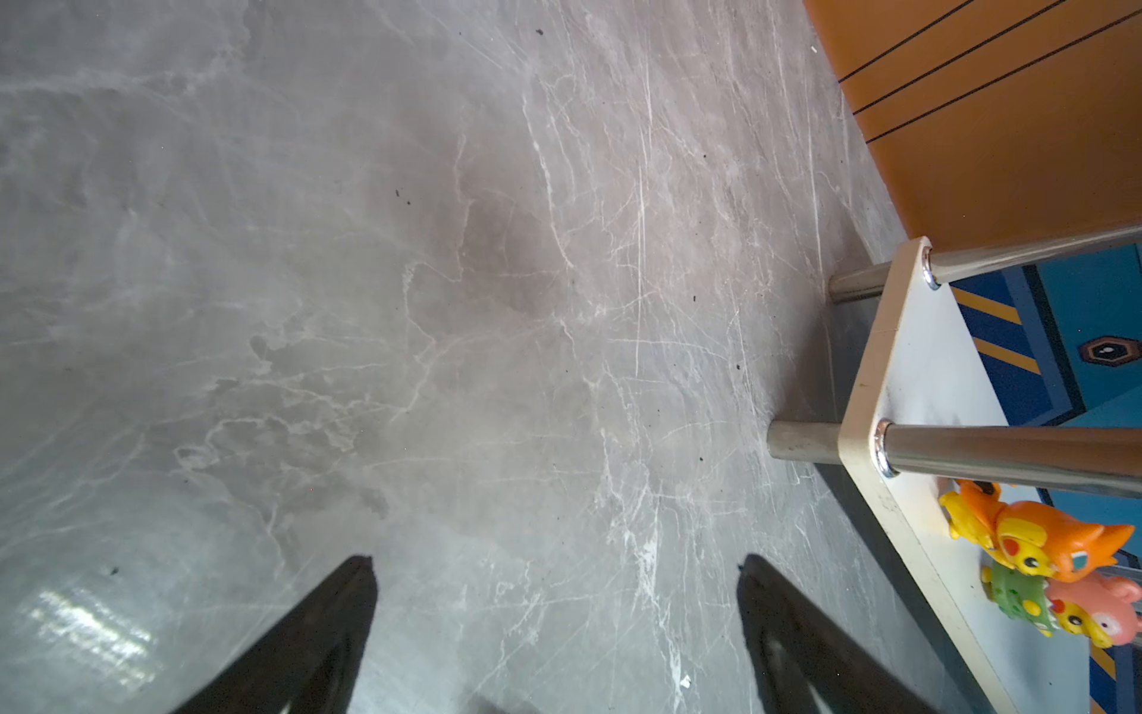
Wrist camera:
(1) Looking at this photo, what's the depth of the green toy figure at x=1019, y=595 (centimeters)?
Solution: 26.6
